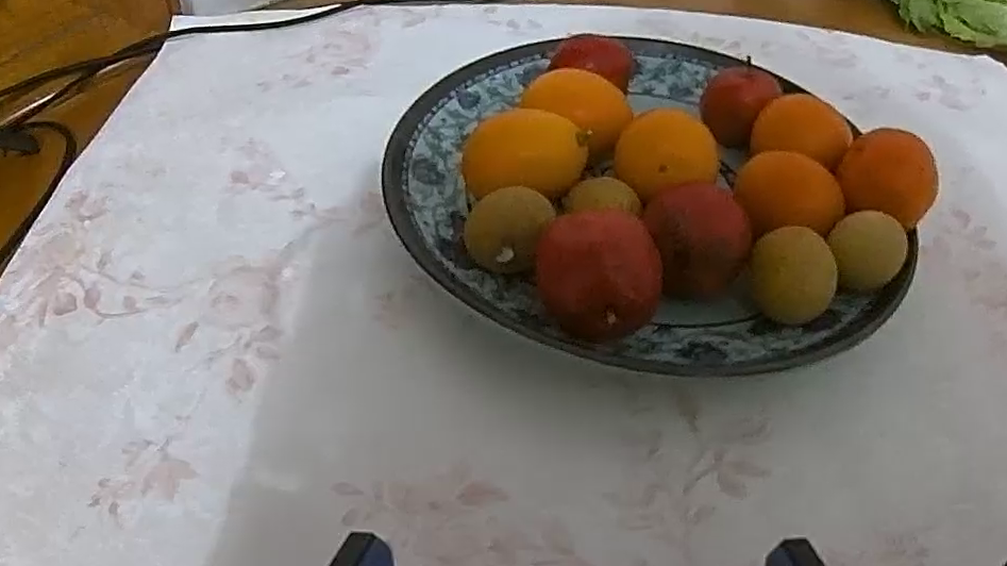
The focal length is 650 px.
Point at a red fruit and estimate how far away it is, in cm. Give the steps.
Location: (599, 265)
Edges: (598, 211), (598, 339)
Span in the image = 339 − 211 = 128 px
Actual span ≈ 3.2 cm
Depth = focal length × actual span ÷ span in the image = 650 × 3.2 ÷ 128 = 16.2 cm
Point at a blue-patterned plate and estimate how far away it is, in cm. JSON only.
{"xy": [722, 336], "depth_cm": 17.2}
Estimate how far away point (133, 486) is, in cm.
14.1
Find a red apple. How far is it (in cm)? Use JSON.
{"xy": [610, 57], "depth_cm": 21.4}
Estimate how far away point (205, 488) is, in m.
0.143
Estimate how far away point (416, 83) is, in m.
0.260
